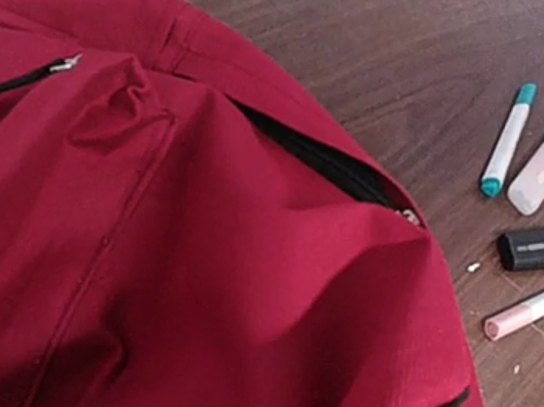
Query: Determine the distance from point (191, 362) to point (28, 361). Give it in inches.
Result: 2.4 in
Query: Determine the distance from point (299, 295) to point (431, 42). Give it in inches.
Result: 11.1 in
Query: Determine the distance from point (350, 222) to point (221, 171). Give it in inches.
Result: 2.4 in
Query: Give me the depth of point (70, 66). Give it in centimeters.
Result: 20.5 cm
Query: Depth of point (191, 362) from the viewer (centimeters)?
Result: 16.4 cm
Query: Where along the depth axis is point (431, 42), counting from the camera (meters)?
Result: 0.360 m
